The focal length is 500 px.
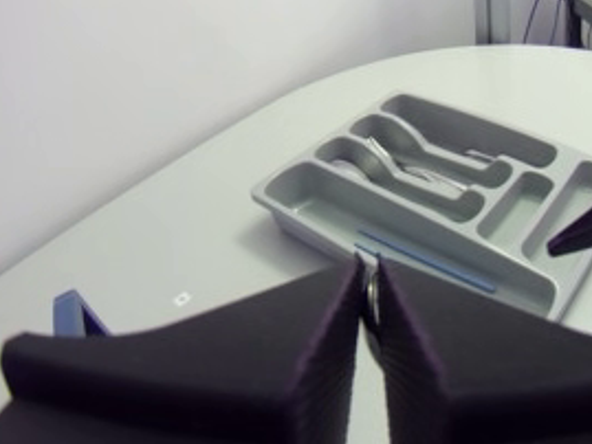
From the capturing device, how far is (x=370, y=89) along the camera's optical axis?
2.745 ft

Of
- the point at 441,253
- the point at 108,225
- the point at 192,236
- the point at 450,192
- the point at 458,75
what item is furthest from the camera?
the point at 458,75

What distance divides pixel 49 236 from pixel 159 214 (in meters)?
0.192

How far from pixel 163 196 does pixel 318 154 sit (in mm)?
246

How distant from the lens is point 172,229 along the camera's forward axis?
0.652 m

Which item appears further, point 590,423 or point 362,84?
point 362,84

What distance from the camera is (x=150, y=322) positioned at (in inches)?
21.05

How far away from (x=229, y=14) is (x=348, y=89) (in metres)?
0.247

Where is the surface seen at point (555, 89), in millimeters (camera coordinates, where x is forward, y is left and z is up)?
(717, -424, 210)

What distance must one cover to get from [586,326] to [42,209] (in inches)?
27.79

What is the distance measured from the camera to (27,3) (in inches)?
21.24

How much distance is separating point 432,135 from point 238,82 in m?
0.348

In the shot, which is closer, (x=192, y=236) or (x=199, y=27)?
(x=192, y=236)

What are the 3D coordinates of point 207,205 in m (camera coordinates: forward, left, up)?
(0.677, 0.121, 0.020)

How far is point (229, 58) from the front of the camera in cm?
79.4

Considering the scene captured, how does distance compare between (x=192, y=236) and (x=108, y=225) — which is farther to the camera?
(x=108, y=225)

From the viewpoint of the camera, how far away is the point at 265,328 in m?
0.069

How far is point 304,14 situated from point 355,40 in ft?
0.508

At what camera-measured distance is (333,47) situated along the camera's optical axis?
93.8 cm

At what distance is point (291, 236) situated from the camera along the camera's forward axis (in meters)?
0.593

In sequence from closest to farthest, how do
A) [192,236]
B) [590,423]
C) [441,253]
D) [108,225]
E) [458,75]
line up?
[590,423]
[441,253]
[192,236]
[108,225]
[458,75]

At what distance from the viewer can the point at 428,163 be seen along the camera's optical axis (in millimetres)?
626

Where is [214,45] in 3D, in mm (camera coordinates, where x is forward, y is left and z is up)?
(761, 137, 279)
